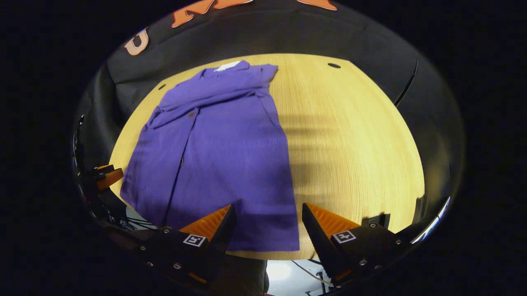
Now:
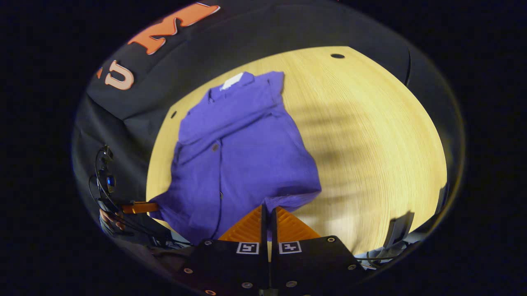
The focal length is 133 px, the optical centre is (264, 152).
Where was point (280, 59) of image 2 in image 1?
[279, 57]
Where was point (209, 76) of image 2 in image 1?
[209, 59]
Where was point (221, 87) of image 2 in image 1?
[216, 69]
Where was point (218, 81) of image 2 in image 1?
[215, 64]
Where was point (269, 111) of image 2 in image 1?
[253, 91]
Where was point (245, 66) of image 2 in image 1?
[245, 57]
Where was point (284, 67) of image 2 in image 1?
[280, 63]
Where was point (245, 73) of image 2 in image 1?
[243, 61]
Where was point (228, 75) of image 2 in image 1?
[226, 61]
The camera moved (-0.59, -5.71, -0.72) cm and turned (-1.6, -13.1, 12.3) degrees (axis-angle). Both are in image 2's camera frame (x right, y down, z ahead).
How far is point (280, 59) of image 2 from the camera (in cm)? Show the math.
In image 1: (279, 57)
Lens distortion: too large to triangulate
Depth ≈ 39.9 cm
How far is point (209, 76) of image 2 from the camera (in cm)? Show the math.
In image 1: (209, 59)
Lens distortion: too large to triangulate
Depth ≈ 50.7 cm
